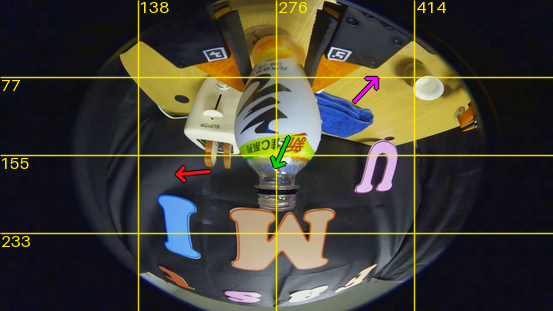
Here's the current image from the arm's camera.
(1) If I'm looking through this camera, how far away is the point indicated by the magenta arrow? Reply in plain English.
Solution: Relative to the camera, the point indicated by the magenta arrow sits at a depth of 203 millimeters.
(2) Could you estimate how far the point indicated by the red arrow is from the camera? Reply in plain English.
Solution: The depth of the point indicated by the red arrow is 511 millimeters.
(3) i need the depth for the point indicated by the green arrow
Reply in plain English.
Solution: Judging by eye, the point indicated by the green arrow is 87 millimeters from the camera.
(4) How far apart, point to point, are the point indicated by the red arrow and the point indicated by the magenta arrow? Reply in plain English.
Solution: In the real scene, the point indicated by the red arrow and the point indicated by the magenta arrow are separated by 799 millimeters, point to point.
